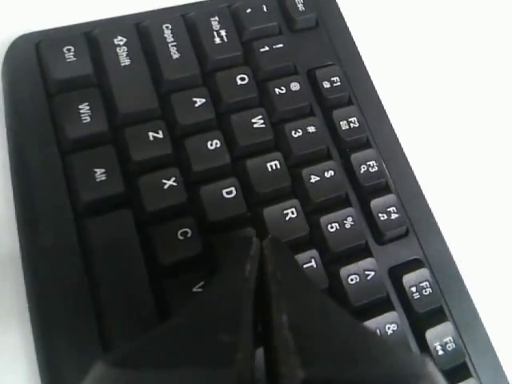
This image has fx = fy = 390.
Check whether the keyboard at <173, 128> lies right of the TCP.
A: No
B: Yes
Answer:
A
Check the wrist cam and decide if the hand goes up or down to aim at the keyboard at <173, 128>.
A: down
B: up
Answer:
B
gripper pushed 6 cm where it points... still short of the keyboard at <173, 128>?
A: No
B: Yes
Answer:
A
